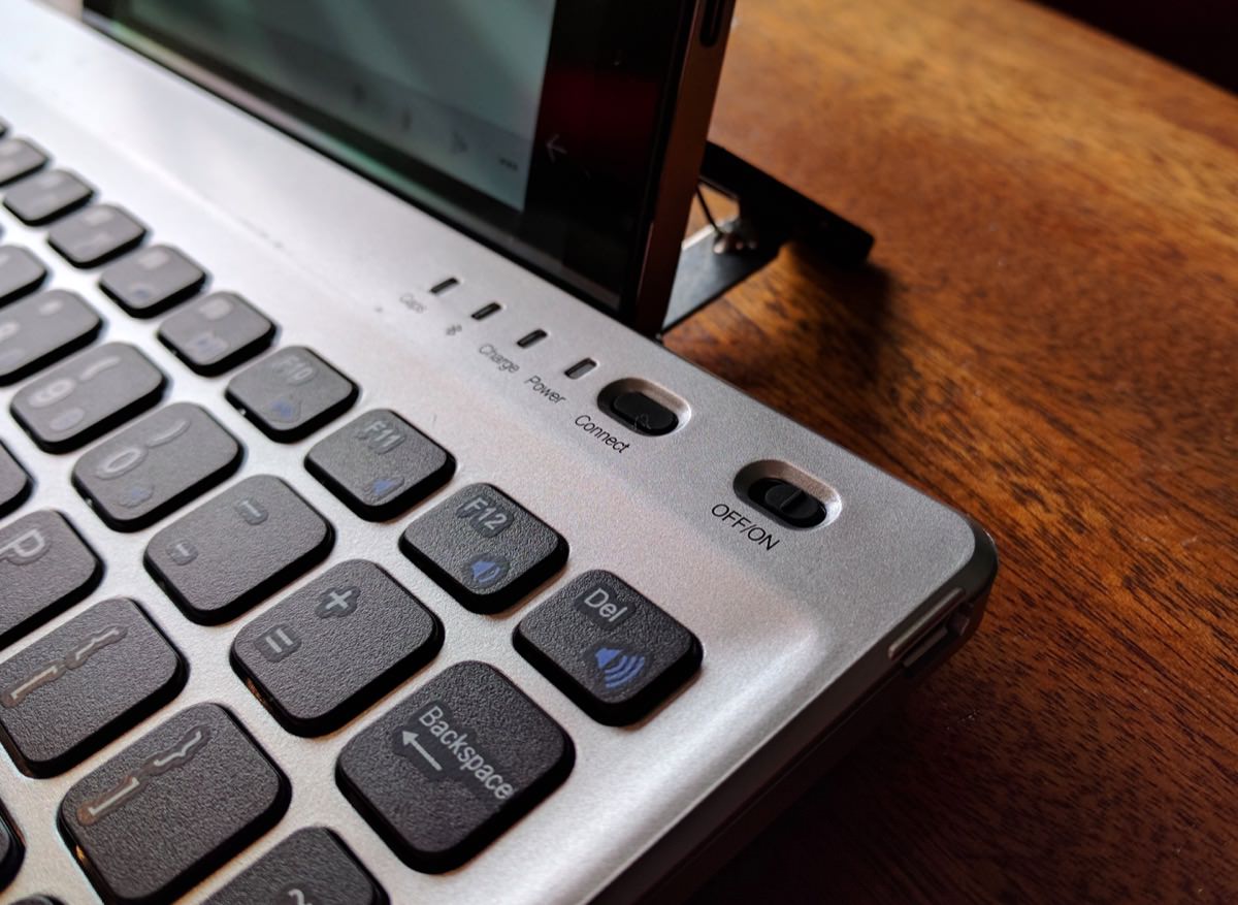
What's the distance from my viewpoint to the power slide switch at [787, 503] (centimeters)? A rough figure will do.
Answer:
It's 13cm away.
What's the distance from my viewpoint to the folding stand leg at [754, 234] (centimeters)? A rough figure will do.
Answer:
It's 18cm away.
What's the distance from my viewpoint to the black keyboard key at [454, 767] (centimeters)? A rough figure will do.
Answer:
It's 12cm away.
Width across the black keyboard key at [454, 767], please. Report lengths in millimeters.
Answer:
Around 15mm, I'd say.
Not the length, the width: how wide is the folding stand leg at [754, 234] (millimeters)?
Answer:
Approximately 16mm.
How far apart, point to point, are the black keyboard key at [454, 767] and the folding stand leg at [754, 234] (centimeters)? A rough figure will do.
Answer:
Around 8cm.
